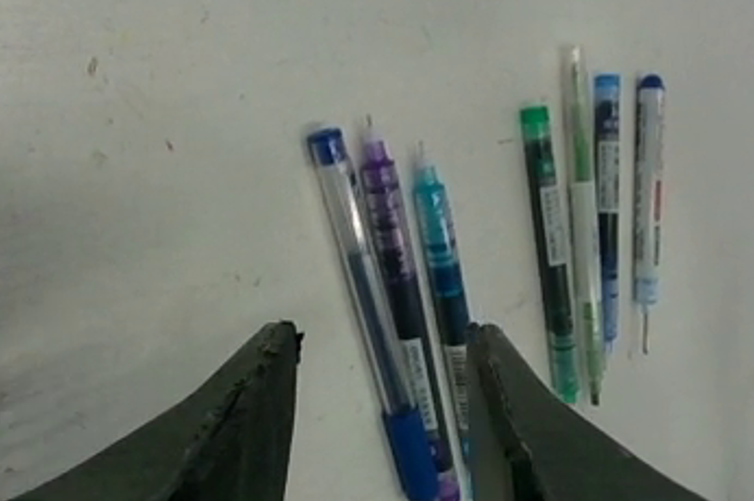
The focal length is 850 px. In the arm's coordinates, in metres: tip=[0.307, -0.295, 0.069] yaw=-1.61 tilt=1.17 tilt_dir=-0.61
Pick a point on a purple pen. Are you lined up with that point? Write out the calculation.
Purple pen: at (380, 184)
Going straight down, the gripper lands at: (172, 317)
Offset right in the picture ≈ 0.063 m
Offset up in the picture ≈ 0.032 m
Picture right, in the arm's axes = (cos(yaw), sin(yaw)) = (cos(-1.61), sin(-1.61)) = (-0.039, -0.999)
Picture up, in the arm's axes = (-sin(yaw), cos(yaw)) = (0.999, -0.039)
Move = offset right · picture right + offset up · picture up = 0.063 · (-0.039, -0.999) + 0.032 · (0.999, -0.039) = (0.030, -0.064) m
Goal = tip + move = (0.307, -0.295) + (0.030, -0.064) = (0.337, -0.359) m
Length of the move = √(0.030² + (-0.064)²) = 0.071 m
Lined up (within 0.02 m)? 0.071 ≥ 0.02, so no
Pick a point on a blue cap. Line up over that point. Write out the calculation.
Blue cap: at (327, 140)
Going straight down, the gripper lands at: (172, 317)
Offset right in the picture ≈ 0.042 m
Offset up in the picture ≈ 0.043 m
Picture right, in the arm's axes = (cos(yaw), sin(yaw)) = (cos(-1.61), sin(-1.61)) = (-0.039, -0.999)
Picture up, in the arm's axes = (-sin(yaw), cos(yaw)) = (0.999, -0.039)
Move = offset right · picture right + offset up · picture up = 0.042 · (-0.039, -0.999) + 0.043 · (0.999, -0.039) = (0.041, -0.044) m
Goal = tip + move = (0.307, -0.295) + (0.041, -0.044) = (0.348, -0.339) m
Length of the move = √(0.041² + (-0.044)²) = 0.060 m
Lined up to begin with (within 0.02 m)? 0.060 ≥ 0.02, so no
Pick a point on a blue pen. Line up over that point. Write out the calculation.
Blue pen: at (406, 432)
Going straight down, the gripper lands at: (172, 317)
Offset right in the picture ≈ 0.077 m
Offset up in the picture ≈ -0.038 m
Picture right, in the arm's axes = (cos(yaw), sin(yaw)) = (cos(-1.61), sin(-1.61)) = (-0.039, -0.999)
Picture up, in the arm's axes = (-sin(yaw), cos(yaw)) = (0.999, -0.039)
Move = offset right · picture right + offset up · picture up = 0.077 · (-0.039, -0.999) + (-0.038) · (0.999, -0.039) = (-0.041, -0.075) m
Goal = tip + move = (0.307, -0.295) + (-0.041, -0.075) = (0.266, -0.370) m
Length of the move = √((-0.041)² + (-0.075)²) = 0.085 m
Lined up to begin with (within 0.02 m)? 0.085 ≥ 0.02, so no
